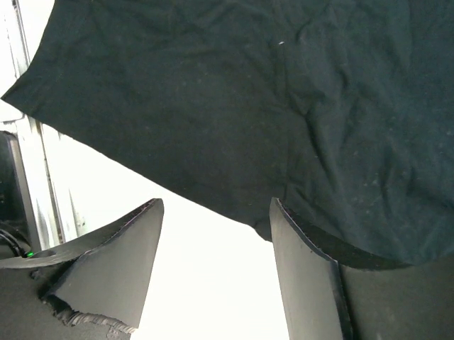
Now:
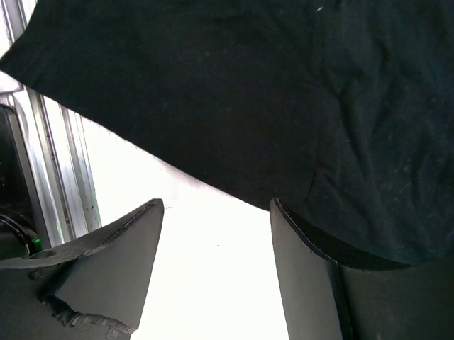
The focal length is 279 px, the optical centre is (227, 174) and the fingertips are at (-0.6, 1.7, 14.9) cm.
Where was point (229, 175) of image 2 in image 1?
[206, 190]
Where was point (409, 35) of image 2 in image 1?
[366, 62]
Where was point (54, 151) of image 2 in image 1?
[50, 172]
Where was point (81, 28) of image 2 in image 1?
[75, 65]
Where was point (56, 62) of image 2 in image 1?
[53, 94]
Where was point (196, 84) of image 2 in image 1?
[175, 110]
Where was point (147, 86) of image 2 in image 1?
[131, 113]
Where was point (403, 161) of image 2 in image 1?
[371, 175]
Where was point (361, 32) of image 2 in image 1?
[321, 61]
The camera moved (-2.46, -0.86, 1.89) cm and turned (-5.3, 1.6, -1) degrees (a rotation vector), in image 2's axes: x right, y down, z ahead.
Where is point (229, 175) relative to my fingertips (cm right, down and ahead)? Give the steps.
Match in image 1: (206, 190)
Lens distortion: small
Corrected for the turn = (206, 190) rotated by (5.3, -1.6, 1) degrees = (198, 164)
Parallax in x = 198 - 229 = -31 px
Pixels from centre = 198 - 227 = -29 px
Depth = (focal length · move right - pixels from centre · move ahead) / parallax = (279 · (-2.46) - (-29) · 1.89) / (-31) = (-686.34 - (-54.81)) / (-31) = -631.53 / (-31) = 20.4 cm
Right of the camera = (x - centre x) · depth / focal length = (229 - 227) · 20.4 / 279 = 0.1 cm
Down from the camera = (y - centre y) · depth / focal length = (175 - 174) · 20.4 / 279 = 0.1 cm
Offset = (right, down, depth) - fingertips = (0.1, 0.1, 20.4) - (-0.6, 1.7, 14.9) = (0.7, -1.6, 5.5) cm
Between the fingers? no
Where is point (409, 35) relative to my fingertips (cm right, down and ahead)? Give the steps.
Match in image 1: (366, 62)
Lens distortion: small
Corrected for the turn = (366, 62) rotated by (5.3, -1.6, 1) degrees = (364, 35)
Parallax in x = 364 - 409 = -45 px
Pixels from centre = 364 - 227 = 137 px
Depth = (focal length · move right - pixels from centre · move ahead) / parallax = (279 · (-2.46) - 137 · 1.89) / (-45) = (-686.34 - 258.93) / (-45) = -945.27 / (-45) = 21.0 cm
Right of the camera ≈ 14.0 cm
Down from the camera ≈ -10.6 cm
Offset = (right, down, depth) - fingertips = (14.0, -10.6, 21.0) - (-0.6, 1.7, 14.9) = (14.6, -12.3, 6.1) cm
Between the fingers? no
